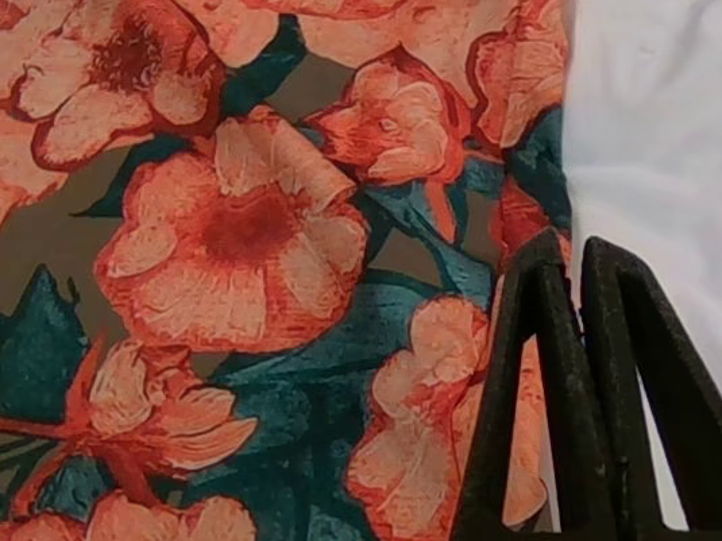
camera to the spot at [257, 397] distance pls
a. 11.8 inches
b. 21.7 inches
a. 11.8 inches
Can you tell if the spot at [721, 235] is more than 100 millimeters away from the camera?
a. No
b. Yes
b. Yes
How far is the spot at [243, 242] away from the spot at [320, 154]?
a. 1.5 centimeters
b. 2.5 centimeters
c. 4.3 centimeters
c. 4.3 centimeters
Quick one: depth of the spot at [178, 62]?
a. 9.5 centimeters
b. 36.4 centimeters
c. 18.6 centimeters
b. 36.4 centimeters
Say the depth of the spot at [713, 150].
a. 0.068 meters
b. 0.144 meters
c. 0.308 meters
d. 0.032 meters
c. 0.308 meters
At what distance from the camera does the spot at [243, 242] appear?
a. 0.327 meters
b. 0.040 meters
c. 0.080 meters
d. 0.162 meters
a. 0.327 meters
